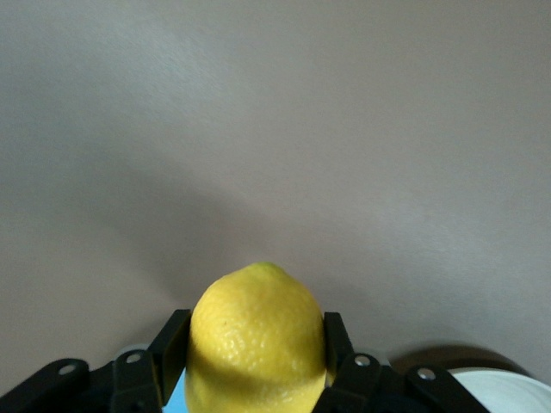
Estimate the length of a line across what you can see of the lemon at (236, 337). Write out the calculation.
Physical span ≈ 5.5 cm
Edge pixels: (189, 337), (324, 337)
Apparent span = 324 - 189 = 135 px
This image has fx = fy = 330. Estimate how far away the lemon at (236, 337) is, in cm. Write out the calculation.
Depth = focal length * physical span / apparent span = 330 * 5.5 / 135 = 13.4 cm
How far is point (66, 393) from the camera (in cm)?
9.7
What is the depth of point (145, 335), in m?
0.27
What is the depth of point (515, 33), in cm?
23.7
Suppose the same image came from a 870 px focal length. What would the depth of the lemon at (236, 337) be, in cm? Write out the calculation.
Depth = focal length * physical span / apparent span = 870 * 5.5 / 135 = 35.4 cm
